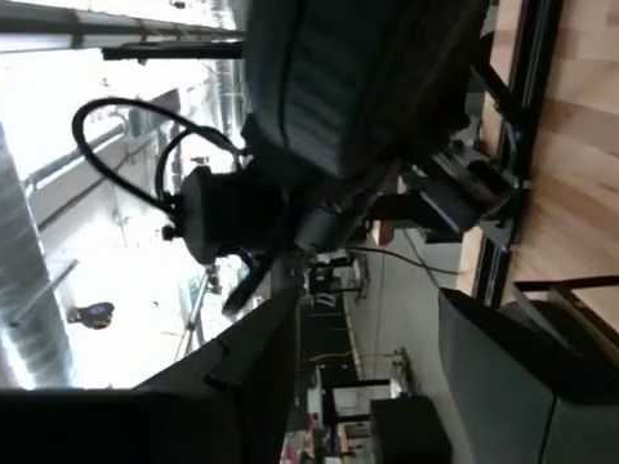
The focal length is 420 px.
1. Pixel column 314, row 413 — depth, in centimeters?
Pixel column 314, row 413 sits about 429.2 cm away.
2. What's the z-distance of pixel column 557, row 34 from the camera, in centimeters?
Somewhere near 54.0 cm.
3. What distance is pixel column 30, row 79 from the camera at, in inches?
115.8 in.
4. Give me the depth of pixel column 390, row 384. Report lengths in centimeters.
Somewhere near 461.9 cm.
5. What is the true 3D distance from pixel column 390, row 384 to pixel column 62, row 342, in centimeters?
My estimate is 321.1 cm.
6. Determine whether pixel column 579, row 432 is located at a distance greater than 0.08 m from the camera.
nope
